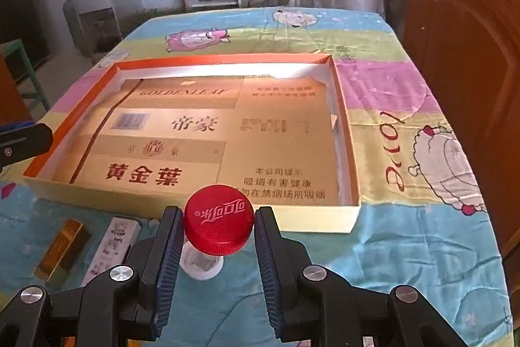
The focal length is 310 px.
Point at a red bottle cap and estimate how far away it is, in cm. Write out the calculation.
Position in the image: (217, 215)
Endpoints: (218, 184), (218, 255)
Apparent size = 255 - 184 = 71 px
True size: about 3.0 cm
Distance = focal length * true size / apparent size = 310 * 3.0 / 71 = 13.1 cm
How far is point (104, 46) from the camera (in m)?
2.07
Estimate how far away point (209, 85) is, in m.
0.39
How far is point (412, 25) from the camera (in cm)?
83.7
